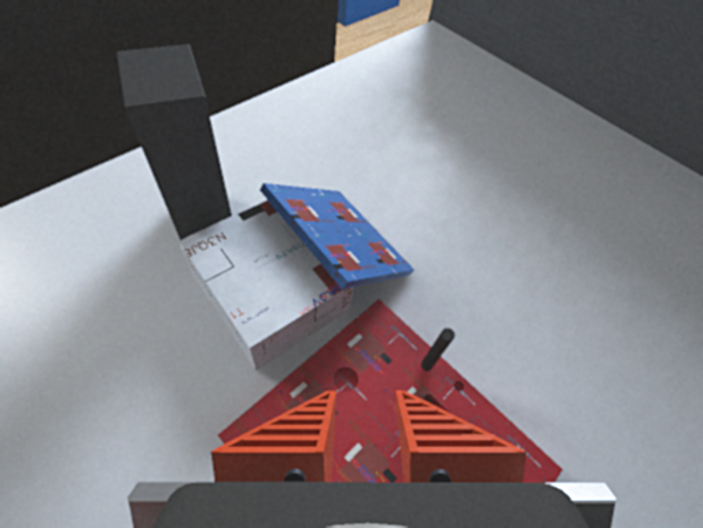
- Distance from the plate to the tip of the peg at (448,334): 6.6cm
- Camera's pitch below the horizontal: 56 degrees
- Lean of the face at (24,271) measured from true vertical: 90 degrees
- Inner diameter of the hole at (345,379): 2.1cm
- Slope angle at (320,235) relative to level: 34 degrees
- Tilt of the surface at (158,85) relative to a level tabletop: 0 degrees
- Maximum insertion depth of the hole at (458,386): 0.5cm
